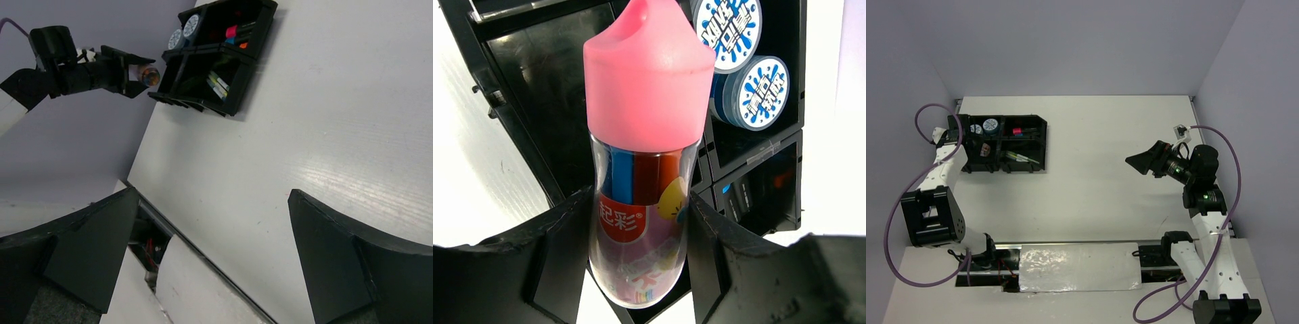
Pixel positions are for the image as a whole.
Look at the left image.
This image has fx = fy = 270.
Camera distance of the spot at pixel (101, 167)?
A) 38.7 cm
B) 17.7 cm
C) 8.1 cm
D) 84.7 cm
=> D
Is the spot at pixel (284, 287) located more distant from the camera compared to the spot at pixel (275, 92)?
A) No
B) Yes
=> A
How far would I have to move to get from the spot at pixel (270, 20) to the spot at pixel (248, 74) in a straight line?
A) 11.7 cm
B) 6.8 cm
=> A
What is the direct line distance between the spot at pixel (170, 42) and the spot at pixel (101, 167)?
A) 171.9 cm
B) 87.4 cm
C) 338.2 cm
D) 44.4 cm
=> D
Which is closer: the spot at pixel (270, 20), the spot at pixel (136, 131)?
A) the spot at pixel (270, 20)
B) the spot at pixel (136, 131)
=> A
